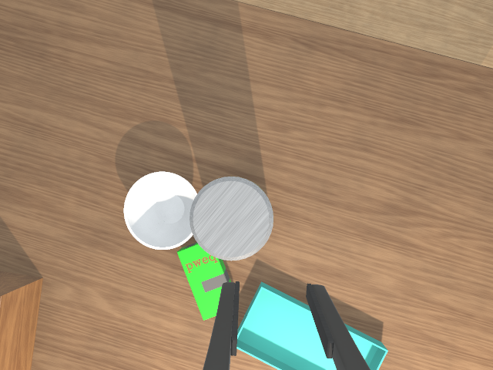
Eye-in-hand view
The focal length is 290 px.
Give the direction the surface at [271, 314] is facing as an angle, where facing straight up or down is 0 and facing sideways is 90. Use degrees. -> 0 degrees
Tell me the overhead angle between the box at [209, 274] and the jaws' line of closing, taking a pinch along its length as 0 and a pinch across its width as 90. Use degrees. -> 67 degrees
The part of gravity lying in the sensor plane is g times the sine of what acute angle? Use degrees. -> 2 degrees
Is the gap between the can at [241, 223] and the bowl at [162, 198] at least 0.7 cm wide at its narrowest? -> nope
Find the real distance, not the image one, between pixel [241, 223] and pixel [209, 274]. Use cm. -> 12.2 cm
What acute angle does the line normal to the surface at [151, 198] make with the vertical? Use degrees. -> 40 degrees
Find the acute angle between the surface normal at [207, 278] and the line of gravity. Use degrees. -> 0 degrees
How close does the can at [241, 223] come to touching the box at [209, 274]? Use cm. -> 1.0 cm
